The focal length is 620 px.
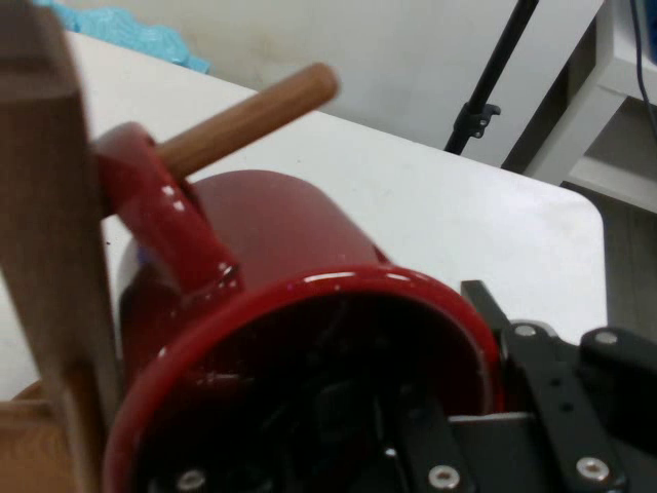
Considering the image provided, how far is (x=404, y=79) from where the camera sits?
1.039 metres

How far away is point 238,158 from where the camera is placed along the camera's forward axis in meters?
0.527

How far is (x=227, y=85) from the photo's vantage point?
56.7 cm

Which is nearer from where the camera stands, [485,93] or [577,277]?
[577,277]

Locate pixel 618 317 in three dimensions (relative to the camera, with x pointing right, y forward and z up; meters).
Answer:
(0.557, 1.208, -0.139)

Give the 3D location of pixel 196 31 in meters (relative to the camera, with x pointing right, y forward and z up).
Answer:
(-0.219, 1.036, 0.356)

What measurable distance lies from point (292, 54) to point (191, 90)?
0.522m

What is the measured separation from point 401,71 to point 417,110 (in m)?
0.086

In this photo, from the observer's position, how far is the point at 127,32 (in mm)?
661

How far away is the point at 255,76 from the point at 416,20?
0.300 m

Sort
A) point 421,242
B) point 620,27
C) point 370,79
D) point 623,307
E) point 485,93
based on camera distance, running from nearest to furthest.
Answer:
point 421,242, point 485,93, point 620,27, point 370,79, point 623,307

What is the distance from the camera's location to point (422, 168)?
558mm

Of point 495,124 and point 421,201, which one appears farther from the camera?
point 495,124

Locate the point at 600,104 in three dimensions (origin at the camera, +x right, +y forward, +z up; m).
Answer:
(0.411, 0.951, 0.215)

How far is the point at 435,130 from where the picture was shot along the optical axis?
3.667ft

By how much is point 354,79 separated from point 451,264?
635mm

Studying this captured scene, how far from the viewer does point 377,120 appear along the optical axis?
112.1 cm

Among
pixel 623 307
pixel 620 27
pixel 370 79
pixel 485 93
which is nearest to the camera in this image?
pixel 485 93

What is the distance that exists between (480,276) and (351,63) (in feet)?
2.073

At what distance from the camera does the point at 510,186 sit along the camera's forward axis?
1.847ft

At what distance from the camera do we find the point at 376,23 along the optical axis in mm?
963

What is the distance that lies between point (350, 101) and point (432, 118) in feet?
0.485

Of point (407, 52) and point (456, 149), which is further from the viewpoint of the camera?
point (407, 52)
